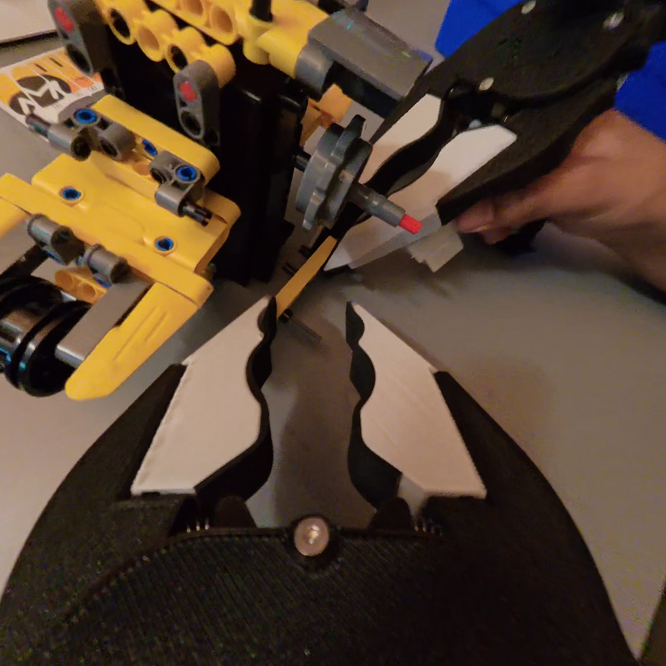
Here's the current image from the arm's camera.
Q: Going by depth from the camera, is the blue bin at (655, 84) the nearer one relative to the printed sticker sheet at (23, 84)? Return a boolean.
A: false
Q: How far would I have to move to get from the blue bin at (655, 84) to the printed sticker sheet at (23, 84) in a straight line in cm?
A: 44.2 centimeters
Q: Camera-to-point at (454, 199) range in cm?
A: 14.2 centimeters
